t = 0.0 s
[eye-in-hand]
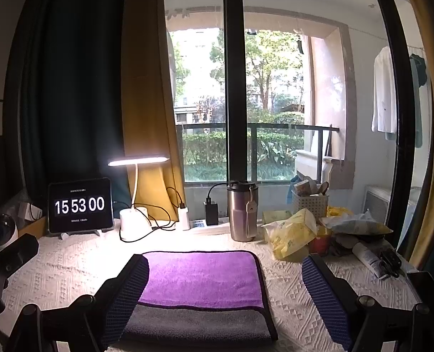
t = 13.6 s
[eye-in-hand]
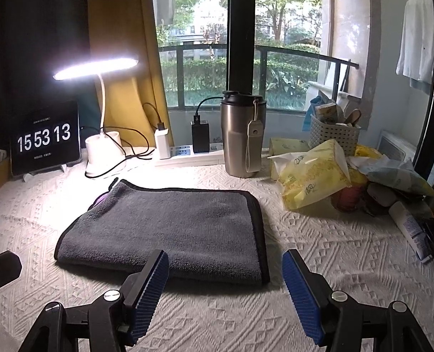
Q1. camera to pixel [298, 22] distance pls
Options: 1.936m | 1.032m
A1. 1.936m

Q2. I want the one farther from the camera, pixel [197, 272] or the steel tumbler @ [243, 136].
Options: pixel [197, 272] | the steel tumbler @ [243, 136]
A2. the steel tumbler @ [243, 136]

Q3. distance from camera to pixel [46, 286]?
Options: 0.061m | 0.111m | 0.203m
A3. 0.203m

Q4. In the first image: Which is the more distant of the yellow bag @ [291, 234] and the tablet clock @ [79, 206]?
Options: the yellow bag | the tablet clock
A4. the tablet clock

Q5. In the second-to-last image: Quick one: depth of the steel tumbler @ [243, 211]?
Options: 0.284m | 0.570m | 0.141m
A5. 0.570m

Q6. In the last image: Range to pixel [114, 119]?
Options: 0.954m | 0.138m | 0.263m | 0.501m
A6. 0.501m

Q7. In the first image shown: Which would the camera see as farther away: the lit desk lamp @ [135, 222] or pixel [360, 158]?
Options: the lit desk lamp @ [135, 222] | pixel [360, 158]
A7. pixel [360, 158]

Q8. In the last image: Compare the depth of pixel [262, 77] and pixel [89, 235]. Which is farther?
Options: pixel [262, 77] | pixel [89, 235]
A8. pixel [262, 77]

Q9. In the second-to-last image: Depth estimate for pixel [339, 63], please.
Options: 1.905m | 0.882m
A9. 1.905m

